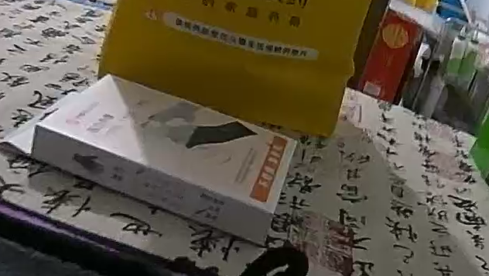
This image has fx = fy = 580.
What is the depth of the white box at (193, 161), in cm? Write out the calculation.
True size ≈ 13.0 cm
Opposite edges: (53, 110), (280, 193)
Size in the image = √((280 - 53)² + (193 - 110)²) = 242 px
Distance from the camera = focal length × true size / size in the image = 580 × 13.0 / 242 = 31.2 cm
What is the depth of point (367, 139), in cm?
43.5
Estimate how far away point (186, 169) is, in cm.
29.1
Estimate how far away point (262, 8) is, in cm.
35.6
